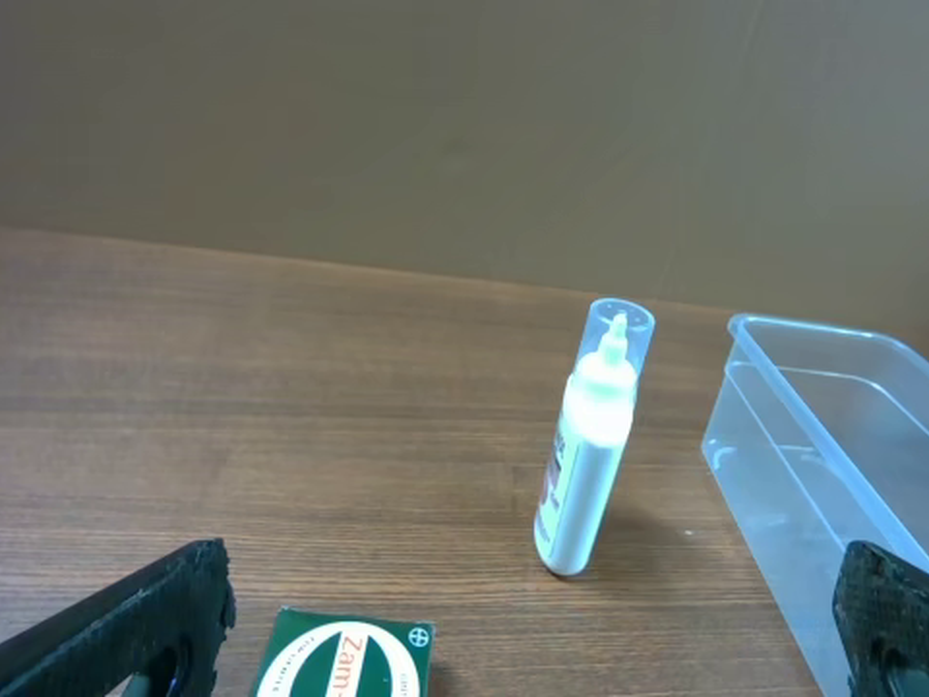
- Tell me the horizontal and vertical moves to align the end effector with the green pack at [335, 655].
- Left 7.3cm, then down 12.8cm.
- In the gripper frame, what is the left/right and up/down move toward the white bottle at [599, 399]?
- Right 2.7cm, then down 6.8cm.
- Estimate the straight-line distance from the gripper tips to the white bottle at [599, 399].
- 18.2cm.
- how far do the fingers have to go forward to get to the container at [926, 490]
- 22.9cm.
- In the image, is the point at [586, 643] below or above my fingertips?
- Below.
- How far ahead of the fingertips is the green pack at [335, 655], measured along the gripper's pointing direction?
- 8.5cm.
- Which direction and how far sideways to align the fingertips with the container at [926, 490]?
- Right 23.4cm.
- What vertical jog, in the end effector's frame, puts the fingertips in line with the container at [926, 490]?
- Down 16.9cm.
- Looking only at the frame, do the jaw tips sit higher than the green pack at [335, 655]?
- Yes.
